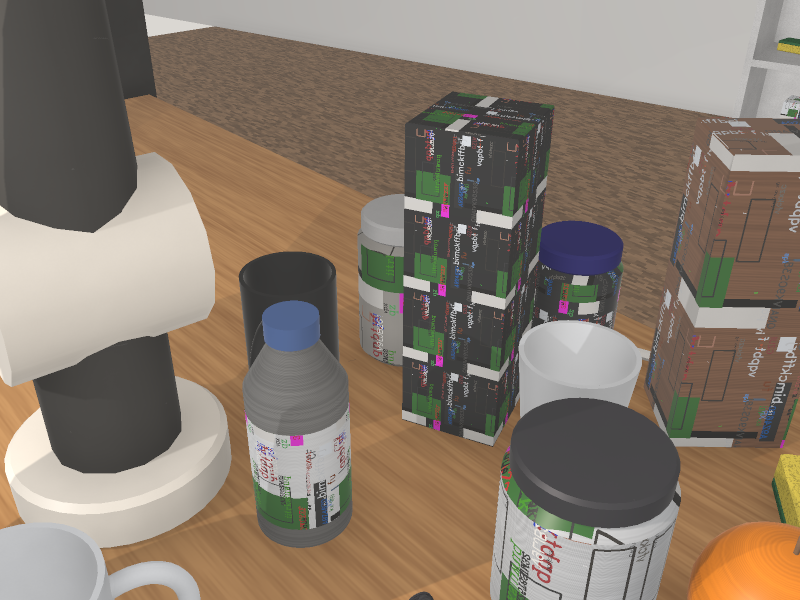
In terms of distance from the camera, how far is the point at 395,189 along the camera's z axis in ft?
9.223

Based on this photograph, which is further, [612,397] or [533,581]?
[612,397]

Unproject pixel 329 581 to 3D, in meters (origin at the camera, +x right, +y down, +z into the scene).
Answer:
(-0.040, 0.158, 0.449)

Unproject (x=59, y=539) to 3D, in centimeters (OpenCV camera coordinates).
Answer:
(-15.6, 10.9, 36.6)

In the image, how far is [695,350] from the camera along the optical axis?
20.01 inches

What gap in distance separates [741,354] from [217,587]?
13.71 inches

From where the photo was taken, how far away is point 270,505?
18.07 inches

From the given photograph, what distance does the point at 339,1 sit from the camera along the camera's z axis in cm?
445.6

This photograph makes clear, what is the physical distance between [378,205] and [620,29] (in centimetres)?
341.9

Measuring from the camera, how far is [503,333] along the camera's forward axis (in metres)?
0.502

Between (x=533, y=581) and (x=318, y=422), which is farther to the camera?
(x=318, y=422)

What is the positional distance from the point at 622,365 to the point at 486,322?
0.086 metres

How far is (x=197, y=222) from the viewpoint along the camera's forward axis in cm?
43.1

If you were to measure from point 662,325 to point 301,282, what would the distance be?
26.0 cm

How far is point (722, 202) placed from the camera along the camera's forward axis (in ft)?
1.503

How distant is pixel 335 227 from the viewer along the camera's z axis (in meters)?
0.846

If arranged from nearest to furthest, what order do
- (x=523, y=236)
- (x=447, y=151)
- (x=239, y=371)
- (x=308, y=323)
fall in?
(x=308, y=323), (x=447, y=151), (x=523, y=236), (x=239, y=371)
